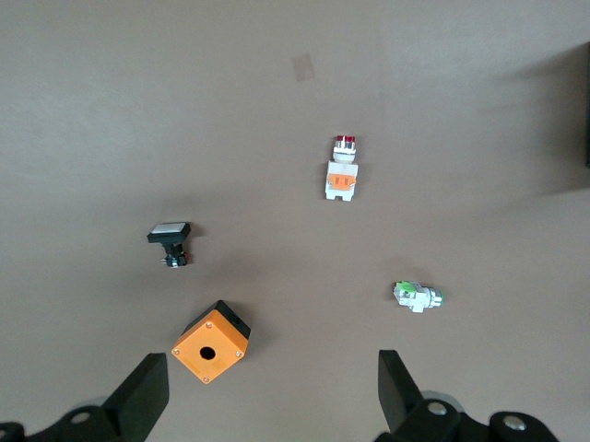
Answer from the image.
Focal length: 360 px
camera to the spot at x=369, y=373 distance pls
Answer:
Approximately 56.7 centimeters
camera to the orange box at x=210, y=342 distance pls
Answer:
Approximately 48.1 centimeters
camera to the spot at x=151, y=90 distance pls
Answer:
Approximately 45.5 centimeters
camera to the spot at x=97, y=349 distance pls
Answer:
Approximately 56.7 centimeters
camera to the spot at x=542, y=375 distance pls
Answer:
Approximately 56.0 centimeters
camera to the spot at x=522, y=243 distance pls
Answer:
Approximately 50.2 centimeters
